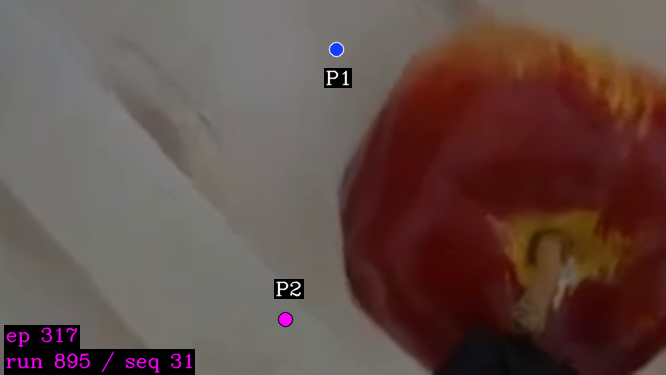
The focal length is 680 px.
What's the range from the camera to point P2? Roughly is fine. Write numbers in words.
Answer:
twenty-one centimetres
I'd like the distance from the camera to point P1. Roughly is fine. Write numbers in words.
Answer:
nineteen centimetres
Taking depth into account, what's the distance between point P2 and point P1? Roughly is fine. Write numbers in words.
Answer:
eight centimetres
